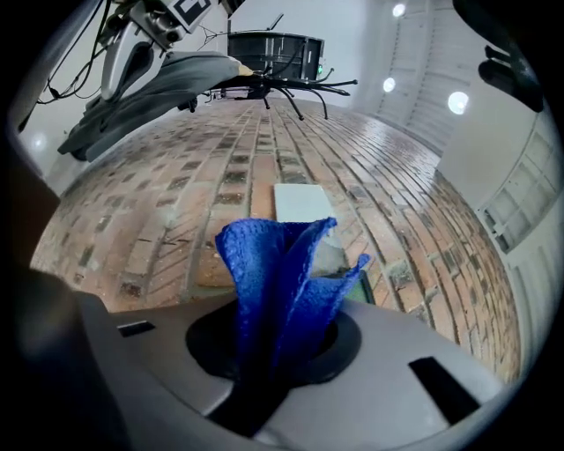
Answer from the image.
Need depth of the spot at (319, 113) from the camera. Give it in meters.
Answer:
1.007 meters
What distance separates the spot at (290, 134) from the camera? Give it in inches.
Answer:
18.0 inches
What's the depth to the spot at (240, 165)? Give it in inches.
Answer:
11.1 inches
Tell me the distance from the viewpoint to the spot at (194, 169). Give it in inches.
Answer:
10.5 inches
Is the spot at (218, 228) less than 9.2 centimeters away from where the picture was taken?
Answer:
nope
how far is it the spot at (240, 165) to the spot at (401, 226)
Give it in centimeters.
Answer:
35.8 centimeters
